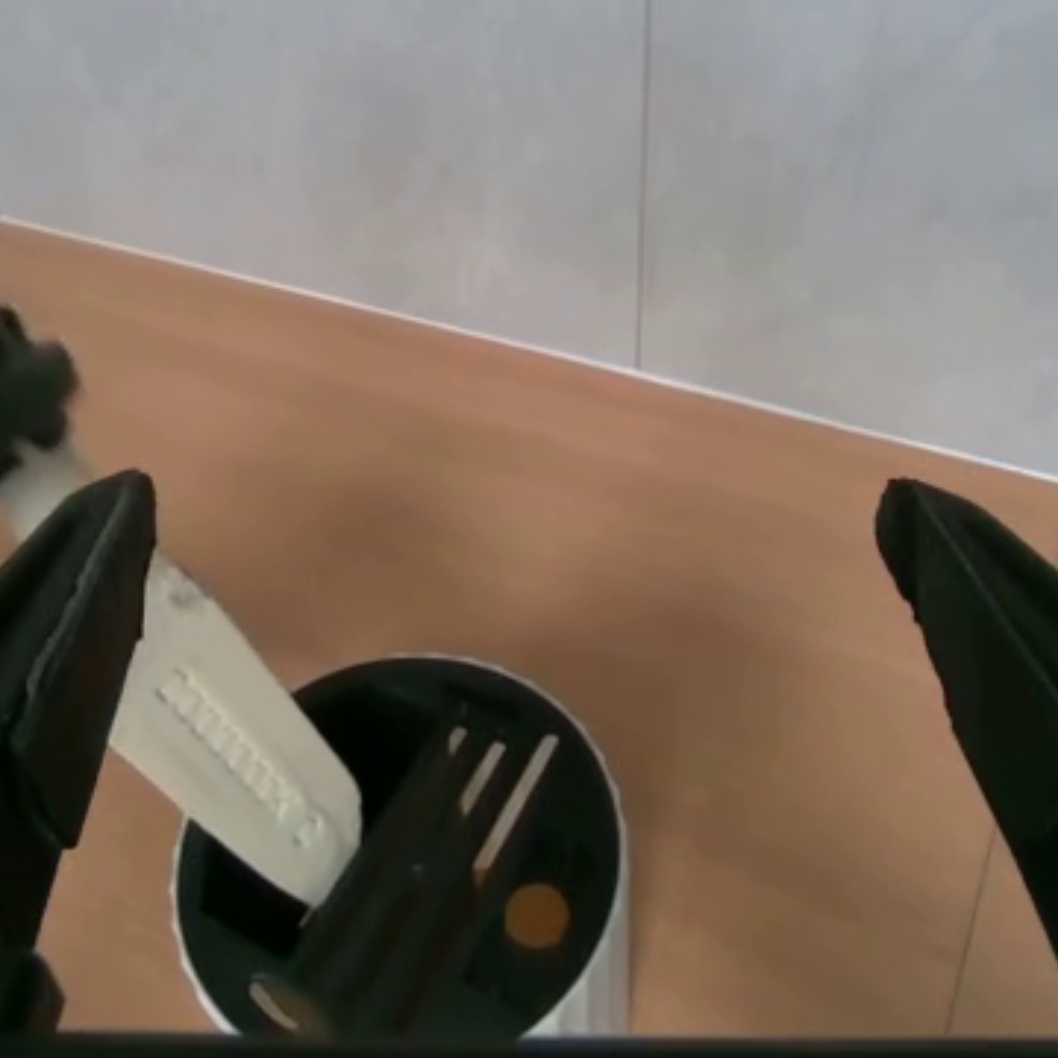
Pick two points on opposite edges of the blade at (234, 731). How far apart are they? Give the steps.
Physical size ≈ 4.3 cm
Edge pixels: (172, 794), (280, 686)
Apparent size = √((280 − 172)² + (794 − 686)²) = 153 px
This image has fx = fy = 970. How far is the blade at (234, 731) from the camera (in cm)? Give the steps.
Depth = focal length × physical size ÷ apparent size = 970 × 4.3 ÷ 153 = 27.3 cm
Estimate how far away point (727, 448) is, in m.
0.741
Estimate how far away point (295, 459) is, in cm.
80.1
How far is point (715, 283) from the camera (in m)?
0.701
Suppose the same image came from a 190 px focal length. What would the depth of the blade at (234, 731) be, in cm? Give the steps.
Depth = focal length × physical size ÷ apparent size = 190 × 4.3 ÷ 153 = 5.3 cm
